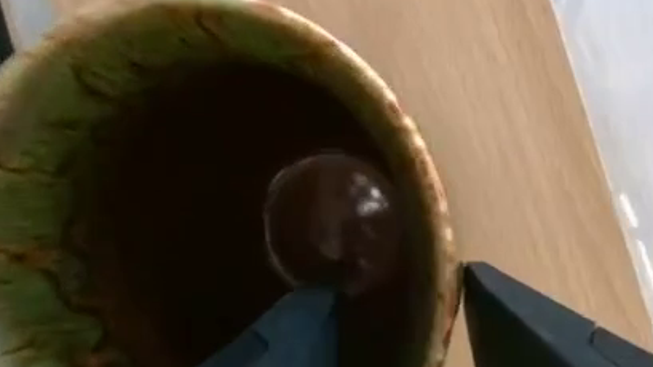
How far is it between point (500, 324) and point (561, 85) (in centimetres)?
12.2

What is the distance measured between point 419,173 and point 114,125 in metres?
0.072

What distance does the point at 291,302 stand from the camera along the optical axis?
0.273 ft

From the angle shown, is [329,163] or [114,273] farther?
[329,163]

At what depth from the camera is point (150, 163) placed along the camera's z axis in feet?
0.434

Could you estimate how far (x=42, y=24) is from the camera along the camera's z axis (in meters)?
0.285

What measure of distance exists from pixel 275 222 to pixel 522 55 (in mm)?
105

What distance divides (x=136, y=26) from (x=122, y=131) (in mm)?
34

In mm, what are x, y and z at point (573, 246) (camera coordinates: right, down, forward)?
(88, 22, 177)

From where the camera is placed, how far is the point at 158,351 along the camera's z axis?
13.2 centimetres

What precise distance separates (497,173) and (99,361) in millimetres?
137

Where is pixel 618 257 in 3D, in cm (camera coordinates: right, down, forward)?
(10.2, 2.6, 17.3)

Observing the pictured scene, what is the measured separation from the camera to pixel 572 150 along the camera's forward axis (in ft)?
0.581

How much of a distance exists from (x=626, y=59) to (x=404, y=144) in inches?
7.09

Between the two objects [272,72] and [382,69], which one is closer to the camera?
[272,72]

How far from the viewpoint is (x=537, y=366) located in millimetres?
71

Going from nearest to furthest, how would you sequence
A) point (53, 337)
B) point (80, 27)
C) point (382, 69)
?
point (80, 27) → point (53, 337) → point (382, 69)

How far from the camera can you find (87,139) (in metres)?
0.115

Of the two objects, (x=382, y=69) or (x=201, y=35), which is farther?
(x=382, y=69)

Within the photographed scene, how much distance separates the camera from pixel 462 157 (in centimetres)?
18.8

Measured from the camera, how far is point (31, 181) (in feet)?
0.356

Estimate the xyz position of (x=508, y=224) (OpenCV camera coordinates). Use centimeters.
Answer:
(6.6, 1.5, 18.3)

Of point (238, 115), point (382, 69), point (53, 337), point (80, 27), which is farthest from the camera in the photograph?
point (382, 69)
